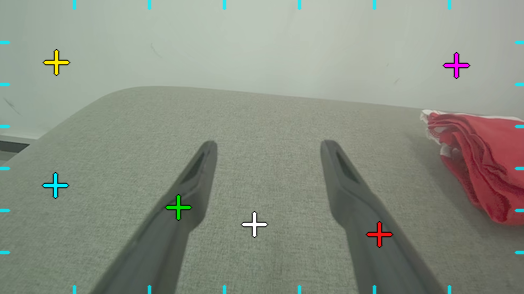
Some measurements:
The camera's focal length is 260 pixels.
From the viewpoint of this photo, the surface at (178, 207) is 3 inches away.
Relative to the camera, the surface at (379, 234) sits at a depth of 3 inches.
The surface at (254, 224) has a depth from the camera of 9 inches.
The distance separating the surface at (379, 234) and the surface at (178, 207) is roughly 2 inches.
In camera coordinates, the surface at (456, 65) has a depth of 23 inches.
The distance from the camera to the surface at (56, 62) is 26 inches.
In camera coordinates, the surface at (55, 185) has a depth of 10 inches.
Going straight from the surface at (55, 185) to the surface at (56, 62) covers 23 inches.
